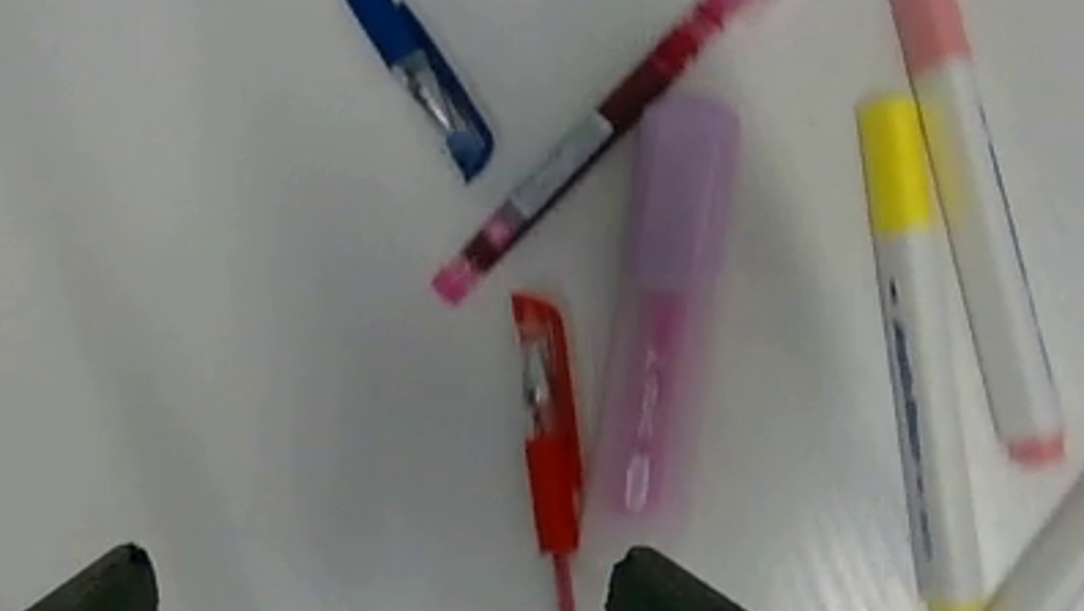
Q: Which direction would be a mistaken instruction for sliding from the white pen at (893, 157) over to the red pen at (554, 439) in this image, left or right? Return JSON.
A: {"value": "right"}
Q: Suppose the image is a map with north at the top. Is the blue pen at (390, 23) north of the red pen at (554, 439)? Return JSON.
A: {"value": "yes"}
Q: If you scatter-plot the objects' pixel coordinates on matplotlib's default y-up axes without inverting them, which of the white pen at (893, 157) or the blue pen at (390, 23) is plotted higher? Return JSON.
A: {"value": "the white pen"}
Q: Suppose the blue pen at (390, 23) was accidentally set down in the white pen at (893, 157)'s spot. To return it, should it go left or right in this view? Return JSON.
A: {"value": "left"}
